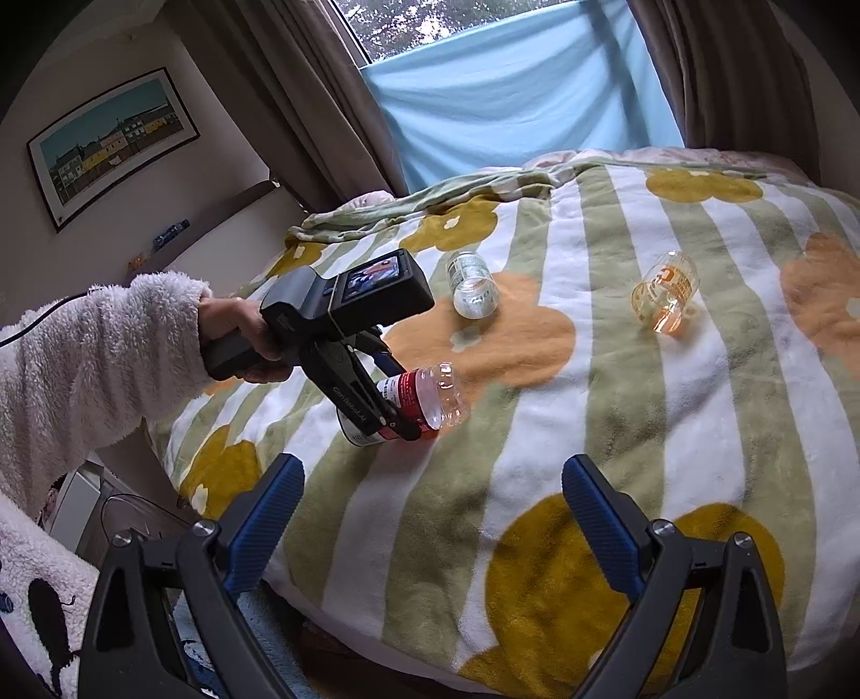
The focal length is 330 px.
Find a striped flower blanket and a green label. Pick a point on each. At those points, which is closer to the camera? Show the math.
Striped flower blanket: pixel (591, 404), depth ~ 26.6 cm
Green label: pixel (467, 269), depth ~ 43.1 cm
Depths: 26.6 < 43.1
Answer: striped flower blanket
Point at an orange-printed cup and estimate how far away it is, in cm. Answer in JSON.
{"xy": [667, 293], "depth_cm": 25.8}
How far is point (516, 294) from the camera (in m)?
0.437
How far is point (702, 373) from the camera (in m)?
0.225
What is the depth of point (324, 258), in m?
0.870
